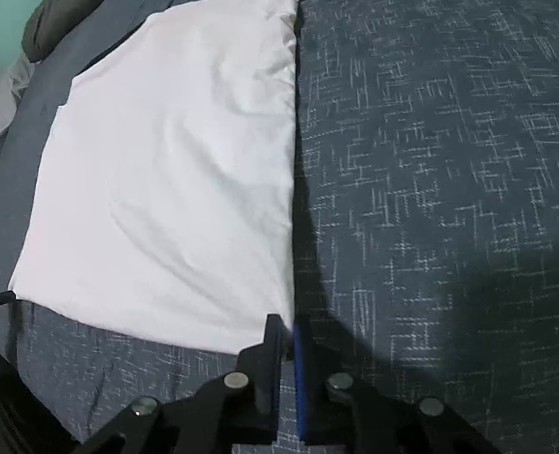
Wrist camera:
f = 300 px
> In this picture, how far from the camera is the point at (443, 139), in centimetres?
12.7 cm from the camera.
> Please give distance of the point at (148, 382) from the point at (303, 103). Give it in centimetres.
Straight line: 21.2 cm.
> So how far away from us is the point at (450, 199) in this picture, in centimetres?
Roughly 11.9 cm.
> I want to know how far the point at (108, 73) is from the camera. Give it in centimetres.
It's about 31.6 cm away.
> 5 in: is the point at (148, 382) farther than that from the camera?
yes
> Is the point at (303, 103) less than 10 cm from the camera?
no
